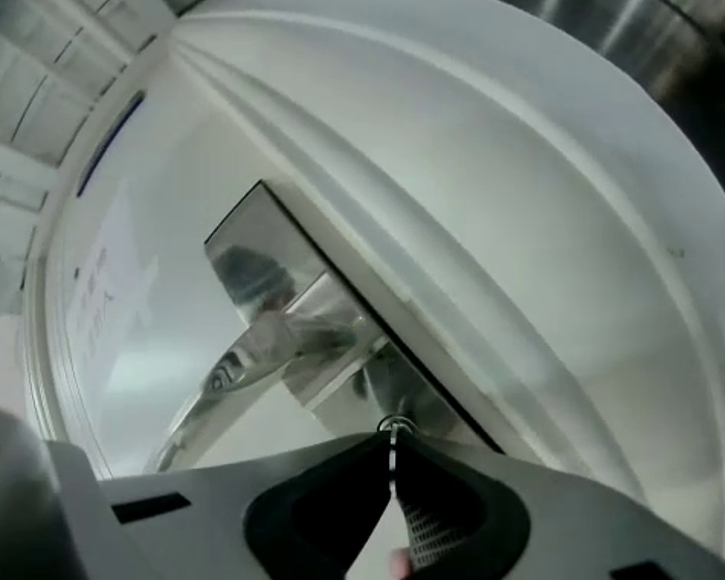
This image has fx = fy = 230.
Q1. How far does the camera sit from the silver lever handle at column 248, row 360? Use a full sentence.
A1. Looking through the camera, the silver lever handle at column 248, row 360 is about 0.075 m away.

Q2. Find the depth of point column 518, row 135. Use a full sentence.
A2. Point column 518, row 135 has a depth from the camera of 0.080 m.

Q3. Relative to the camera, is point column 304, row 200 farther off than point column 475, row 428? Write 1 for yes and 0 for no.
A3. 1

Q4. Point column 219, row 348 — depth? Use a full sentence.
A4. The scene depth at point column 219, row 348 is 0.158 m.

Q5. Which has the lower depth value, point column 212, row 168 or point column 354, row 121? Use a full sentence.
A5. Between point column 354, row 121 and point column 212, row 168, the nearer to the camera turns out to be point column 354, row 121.

